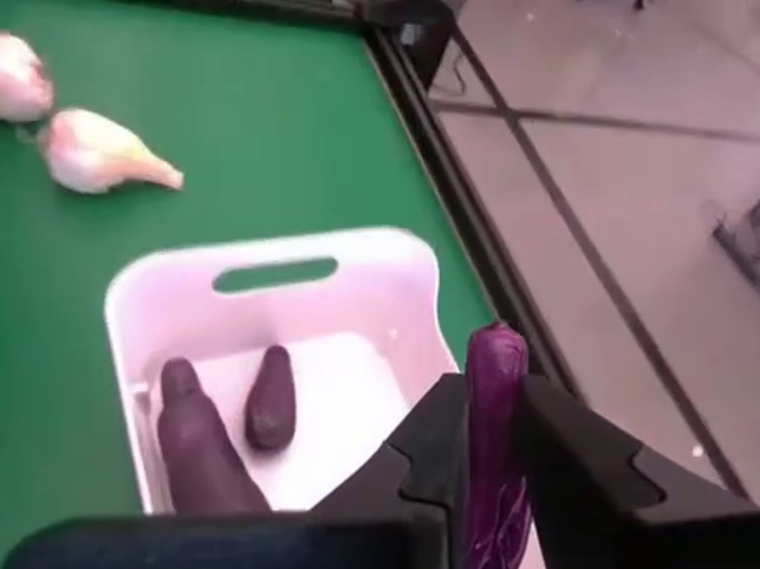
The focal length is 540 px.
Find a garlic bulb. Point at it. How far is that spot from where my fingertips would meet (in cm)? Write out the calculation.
Where the fingertips would meet: at (493, 397), depth: about 10.9 cm
Garlic bulb: at (98, 156), depth: about 29.1 cm
Ahead = object depth - fingertip depth = 29.1 - 10.9 = 18.2 cm
Right of the fingertips: about -19.6 cm
Down from the fingertips: about -9.8 cm
Straight-line distance = sqrt(ahead^2 + right^2 + down^2) = sqrt(18.2^2 + (-19.6)^2 + (-9.8)^2) = 28.5 cm
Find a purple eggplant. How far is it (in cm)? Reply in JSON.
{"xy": [497, 360], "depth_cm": 10.2}
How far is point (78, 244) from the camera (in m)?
0.284
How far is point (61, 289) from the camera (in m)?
0.267
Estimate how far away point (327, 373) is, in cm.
29.1
